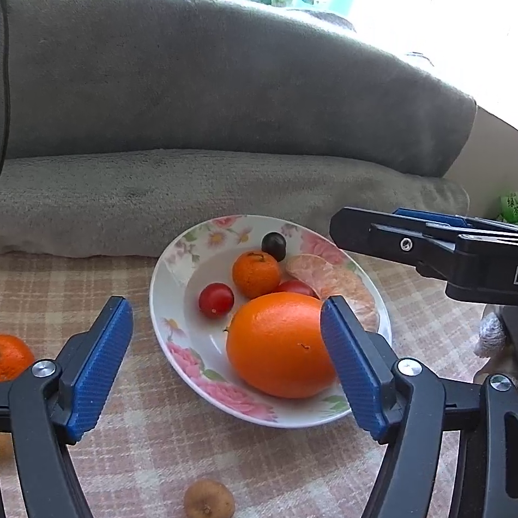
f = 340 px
To get the grey blanket roll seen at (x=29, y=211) out of the picture by the shortest sideways route, do I slide it right or left?
left

If the red cherry tomato seen at (x=216, y=297) is struck on the side facing toward the grey blanket roll, which way does it get knocked from the camera's view, right or left?
right

